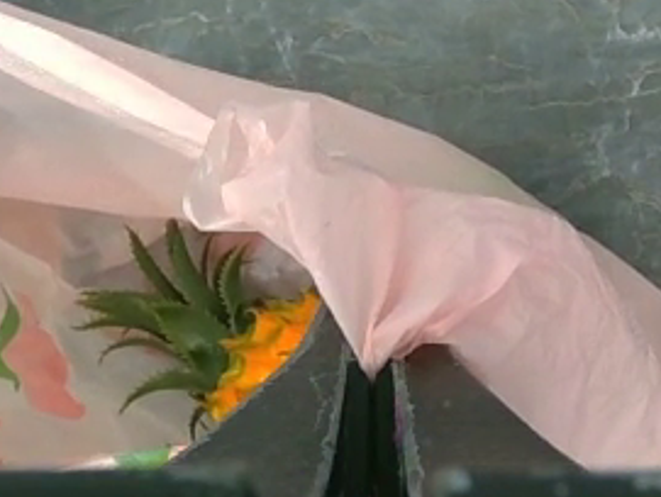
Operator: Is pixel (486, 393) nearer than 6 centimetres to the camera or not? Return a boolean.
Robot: False
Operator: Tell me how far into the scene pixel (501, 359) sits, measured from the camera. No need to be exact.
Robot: 14 centimetres.
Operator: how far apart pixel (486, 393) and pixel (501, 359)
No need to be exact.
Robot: 5 centimetres.
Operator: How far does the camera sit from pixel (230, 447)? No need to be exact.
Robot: 8 centimetres.
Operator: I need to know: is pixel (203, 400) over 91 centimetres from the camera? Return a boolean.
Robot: False
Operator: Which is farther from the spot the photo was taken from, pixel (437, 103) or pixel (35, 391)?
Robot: Pixel (437, 103).
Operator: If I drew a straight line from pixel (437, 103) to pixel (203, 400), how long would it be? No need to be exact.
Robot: 19 centimetres.
